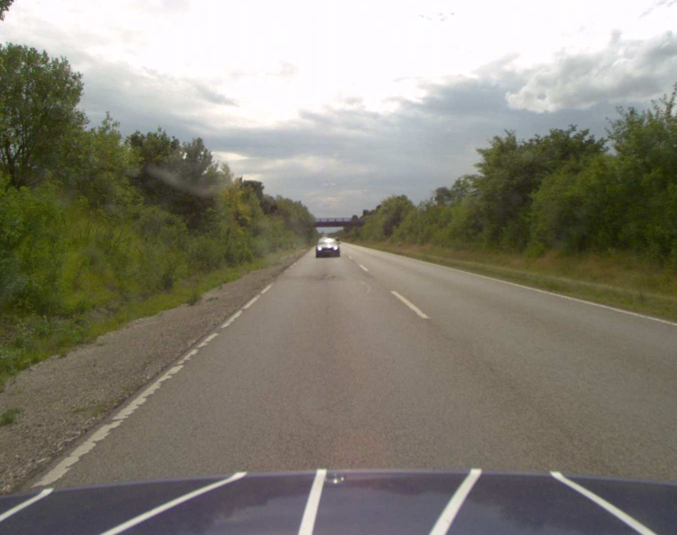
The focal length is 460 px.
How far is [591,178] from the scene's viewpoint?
710 inches

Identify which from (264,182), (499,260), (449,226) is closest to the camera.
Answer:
(499,260)

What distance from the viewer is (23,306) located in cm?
907

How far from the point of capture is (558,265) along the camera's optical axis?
1799 cm

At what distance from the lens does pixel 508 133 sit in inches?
1137

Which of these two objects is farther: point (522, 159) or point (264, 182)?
point (264, 182)

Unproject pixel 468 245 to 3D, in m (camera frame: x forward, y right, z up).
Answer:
(31.62, 8.90, 1.54)

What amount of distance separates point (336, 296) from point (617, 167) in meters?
11.0

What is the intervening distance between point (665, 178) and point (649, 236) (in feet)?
7.02

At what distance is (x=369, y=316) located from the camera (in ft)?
30.7

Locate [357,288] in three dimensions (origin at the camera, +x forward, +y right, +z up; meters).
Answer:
(14.48, 0.57, -0.62)

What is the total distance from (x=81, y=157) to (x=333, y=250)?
22.8m

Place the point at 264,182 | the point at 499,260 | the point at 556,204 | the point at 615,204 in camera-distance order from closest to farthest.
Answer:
the point at 615,204 → the point at 556,204 → the point at 499,260 → the point at 264,182

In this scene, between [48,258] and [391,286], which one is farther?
[391,286]

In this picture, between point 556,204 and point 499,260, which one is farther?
point 499,260

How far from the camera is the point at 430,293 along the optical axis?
12.5 meters

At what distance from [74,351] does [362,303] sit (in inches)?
242

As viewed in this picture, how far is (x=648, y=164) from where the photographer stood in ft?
50.6

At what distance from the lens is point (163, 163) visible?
80.3ft

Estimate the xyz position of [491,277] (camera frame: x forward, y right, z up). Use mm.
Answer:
(16400, 5398, -321)

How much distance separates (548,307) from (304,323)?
16.7 ft

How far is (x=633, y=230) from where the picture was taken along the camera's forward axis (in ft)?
49.6

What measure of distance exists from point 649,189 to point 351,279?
391 inches
